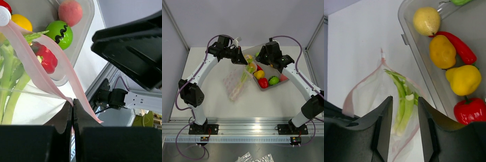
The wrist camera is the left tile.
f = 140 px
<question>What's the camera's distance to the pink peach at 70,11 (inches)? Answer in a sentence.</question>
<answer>From where the picture was taken, the pink peach at 70,11 is about 15.9 in away.</answer>
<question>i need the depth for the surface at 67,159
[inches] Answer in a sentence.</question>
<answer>The estimated depth of the surface at 67,159 from the camera is 2.6 in.</answer>
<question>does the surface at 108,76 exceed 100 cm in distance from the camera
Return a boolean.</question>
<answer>False</answer>
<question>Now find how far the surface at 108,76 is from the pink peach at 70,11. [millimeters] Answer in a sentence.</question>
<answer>Measured point to point, the pink peach at 70,11 and the surface at 108,76 are 411 mm apart.</answer>
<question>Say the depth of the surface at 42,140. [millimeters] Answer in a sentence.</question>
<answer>The distance between the lens and the surface at 42,140 is 30 mm.</answer>
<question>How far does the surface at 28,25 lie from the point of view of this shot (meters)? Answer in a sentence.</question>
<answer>The estimated depth of the surface at 28,25 from the camera is 0.303 m.</answer>
